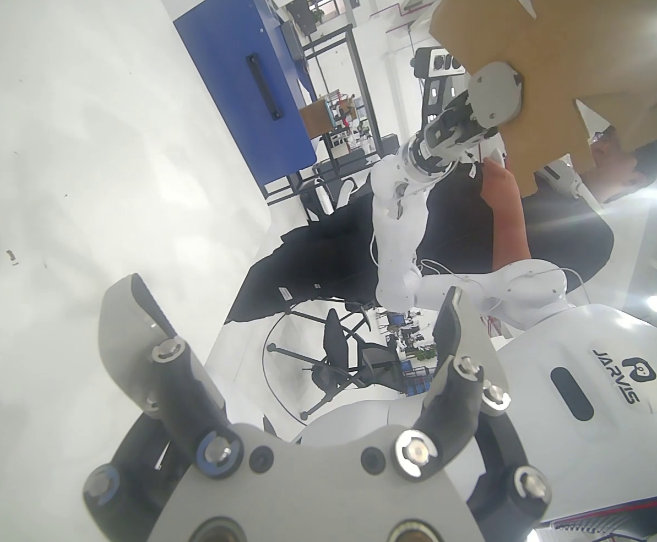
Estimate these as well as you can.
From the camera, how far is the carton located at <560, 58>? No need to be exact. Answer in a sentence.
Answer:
The carton located at <560, 58> is at a depth of 20 cm.
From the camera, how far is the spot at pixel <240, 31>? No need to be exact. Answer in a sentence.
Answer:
The spot at pixel <240, 31> is at a depth of 55 cm.
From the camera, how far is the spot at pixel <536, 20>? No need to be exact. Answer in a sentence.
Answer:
The spot at pixel <536, 20> is at a depth of 21 cm.
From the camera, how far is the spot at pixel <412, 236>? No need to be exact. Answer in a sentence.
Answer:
The spot at pixel <412, 236> is at a depth of 55 cm.
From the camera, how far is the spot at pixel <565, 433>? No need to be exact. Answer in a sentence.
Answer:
The spot at pixel <565, 433> is at a depth of 29 cm.
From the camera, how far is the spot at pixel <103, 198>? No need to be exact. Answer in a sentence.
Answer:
The spot at pixel <103, 198> is at a depth of 26 cm.
